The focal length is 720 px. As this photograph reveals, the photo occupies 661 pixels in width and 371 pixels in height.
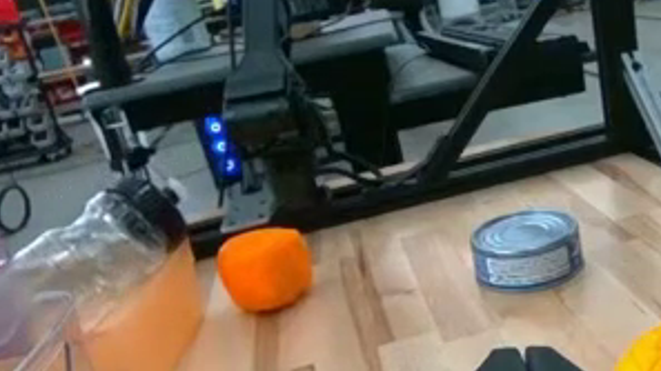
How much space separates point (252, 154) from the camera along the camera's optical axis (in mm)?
752

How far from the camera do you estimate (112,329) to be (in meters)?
0.451

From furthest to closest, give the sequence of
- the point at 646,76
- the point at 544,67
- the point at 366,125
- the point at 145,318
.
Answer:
the point at 366,125 → the point at 544,67 → the point at 646,76 → the point at 145,318

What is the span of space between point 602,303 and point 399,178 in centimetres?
34.0

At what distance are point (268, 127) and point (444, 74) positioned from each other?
475 millimetres

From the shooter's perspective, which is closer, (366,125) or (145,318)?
(145,318)

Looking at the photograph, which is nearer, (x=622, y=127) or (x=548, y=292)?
(x=548, y=292)

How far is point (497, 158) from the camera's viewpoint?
78.8 cm

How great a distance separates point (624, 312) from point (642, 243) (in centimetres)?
11.2

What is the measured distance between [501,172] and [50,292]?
1.522 ft

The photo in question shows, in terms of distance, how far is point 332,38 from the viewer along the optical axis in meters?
1.138

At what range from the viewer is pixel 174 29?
1.350m

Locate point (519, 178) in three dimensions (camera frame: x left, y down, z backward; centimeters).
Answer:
(-20.3, -0.8, -75.4)

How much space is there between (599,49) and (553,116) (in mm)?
227

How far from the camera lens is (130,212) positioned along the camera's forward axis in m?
0.561

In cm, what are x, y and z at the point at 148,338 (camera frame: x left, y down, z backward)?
(11.7, 10.1, -49.3)

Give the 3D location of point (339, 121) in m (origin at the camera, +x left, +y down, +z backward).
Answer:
(-0.018, -0.095, -1.108)

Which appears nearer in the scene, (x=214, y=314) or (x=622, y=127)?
(x=214, y=314)

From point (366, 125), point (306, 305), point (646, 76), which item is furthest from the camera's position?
point (366, 125)

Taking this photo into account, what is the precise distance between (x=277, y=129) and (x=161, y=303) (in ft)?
0.826

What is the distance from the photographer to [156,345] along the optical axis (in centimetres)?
50.7

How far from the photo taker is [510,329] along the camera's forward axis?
0.462 metres

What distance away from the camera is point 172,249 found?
570 millimetres
